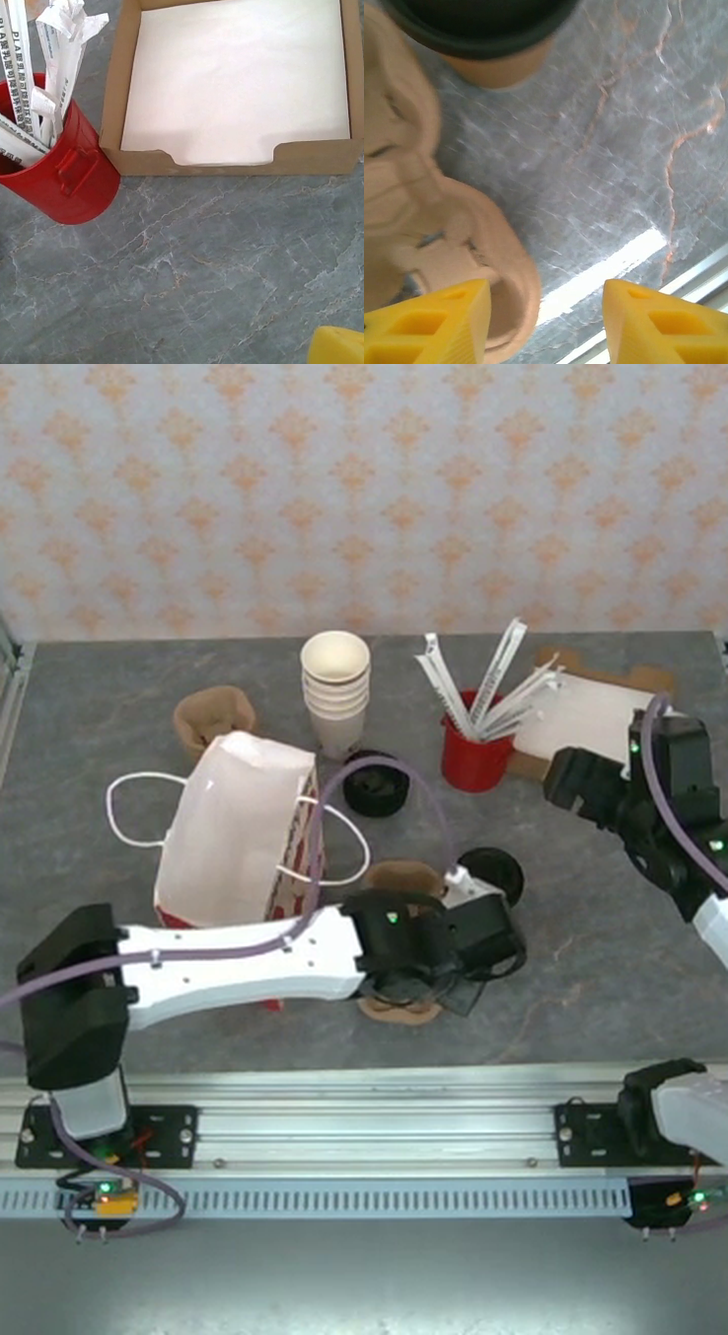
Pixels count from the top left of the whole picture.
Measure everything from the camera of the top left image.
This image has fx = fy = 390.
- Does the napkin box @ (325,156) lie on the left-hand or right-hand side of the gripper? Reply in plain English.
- To grasp the napkin box @ (325,156), the jaws have to slide right.
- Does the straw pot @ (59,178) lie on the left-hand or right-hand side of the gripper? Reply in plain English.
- To grasp the straw pot @ (59,178), the jaws have to slide left.
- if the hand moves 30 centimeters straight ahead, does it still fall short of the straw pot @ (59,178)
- No
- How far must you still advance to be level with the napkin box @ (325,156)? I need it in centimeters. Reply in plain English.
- Projected onto the approach axis, the distance from the fingertips to the napkin box @ (325,156) comes to 20.7 centimeters.
